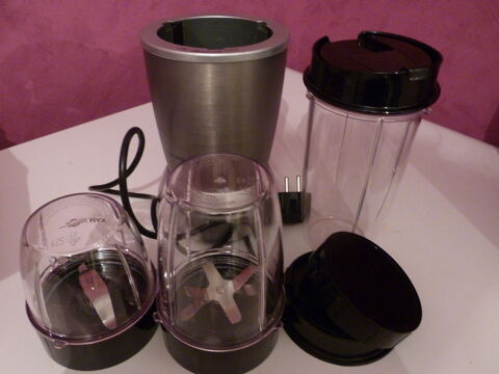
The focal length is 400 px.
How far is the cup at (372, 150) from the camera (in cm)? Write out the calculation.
Edge pixels: (370, 30), (367, 234)
Real span ~ 17.1 cm
Apparent span = sqrt((370 - 367)**2 + (234 - 30)**2) = 204 px
Depth = focal length * real span / apparent span = 400 * 17.1 / 204 = 33.5 cm
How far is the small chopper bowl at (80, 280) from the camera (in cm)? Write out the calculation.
Edge pixels: (88, 191), (88, 370)
Real span ~ 12.5 cm
Apparent span = 370 - 191 = 179 px
Depth = focal length * real span / apparent span = 400 * 12.5 / 179 = 27.9 cm
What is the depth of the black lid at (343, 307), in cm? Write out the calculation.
Edge pixels: (283, 309), (422, 309)
Real span ~ 10.3 cm
Apparent span = 422 - 283 = 139 px
Depth = focal length * real span / apparent span = 400 * 10.3 / 139 = 29.6 cm
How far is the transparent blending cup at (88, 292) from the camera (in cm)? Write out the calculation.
Edge pixels: (88, 191), (88, 370)
Real span ~ 12.5 cm
Apparent span = 370 - 191 = 179 px
Depth = focal length * real span / apparent span = 400 * 12.5 / 179 = 27.9 cm
